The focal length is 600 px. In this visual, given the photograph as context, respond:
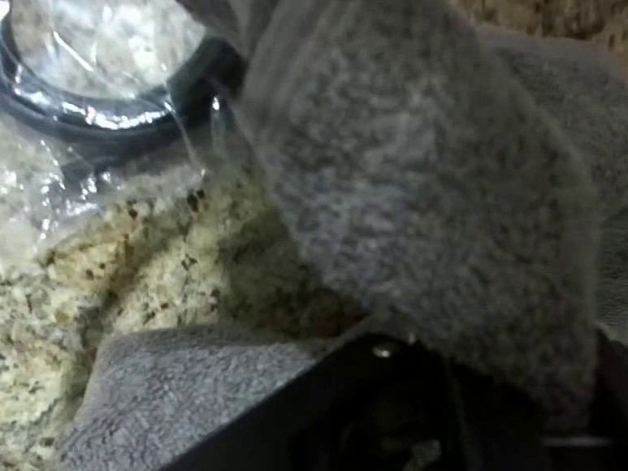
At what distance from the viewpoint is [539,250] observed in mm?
98

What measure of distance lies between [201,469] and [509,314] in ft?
0.18

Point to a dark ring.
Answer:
[94, 115]

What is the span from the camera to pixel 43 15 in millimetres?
274

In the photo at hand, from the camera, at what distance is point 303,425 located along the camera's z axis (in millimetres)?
97

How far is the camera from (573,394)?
10.2cm

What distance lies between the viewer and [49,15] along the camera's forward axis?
0.899 feet

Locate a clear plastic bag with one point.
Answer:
(37, 177)

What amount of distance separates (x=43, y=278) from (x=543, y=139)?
25.7 centimetres

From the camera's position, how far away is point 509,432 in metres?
0.09

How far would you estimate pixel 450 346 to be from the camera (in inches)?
4.16

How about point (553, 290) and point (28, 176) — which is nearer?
point (553, 290)

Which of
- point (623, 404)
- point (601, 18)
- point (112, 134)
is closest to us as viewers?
point (623, 404)

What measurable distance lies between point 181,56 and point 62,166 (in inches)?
2.81

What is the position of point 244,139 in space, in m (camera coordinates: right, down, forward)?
(-0.032, -0.045, 0.287)

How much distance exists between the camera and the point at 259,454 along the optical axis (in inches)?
3.61

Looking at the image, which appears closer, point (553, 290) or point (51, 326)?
point (553, 290)

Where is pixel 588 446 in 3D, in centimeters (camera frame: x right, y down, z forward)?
(4.5, 3.4, 9.2)

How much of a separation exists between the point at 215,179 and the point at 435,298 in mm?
202
